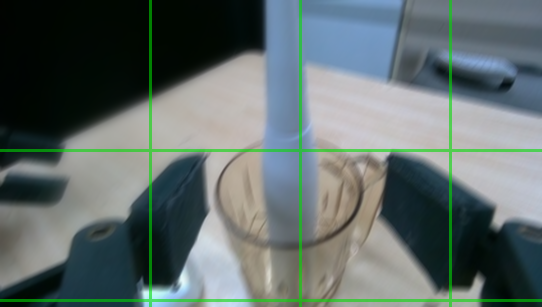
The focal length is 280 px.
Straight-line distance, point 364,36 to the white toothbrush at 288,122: one hundred thirty-five centimetres.
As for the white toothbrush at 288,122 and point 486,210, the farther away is the white toothbrush at 288,122.
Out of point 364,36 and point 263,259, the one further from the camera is point 364,36.
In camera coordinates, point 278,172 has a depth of thirteen centimetres.
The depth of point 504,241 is six centimetres.
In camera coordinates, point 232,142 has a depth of thirty-four centimetres.
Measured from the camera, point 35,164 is thirty-four centimetres away.
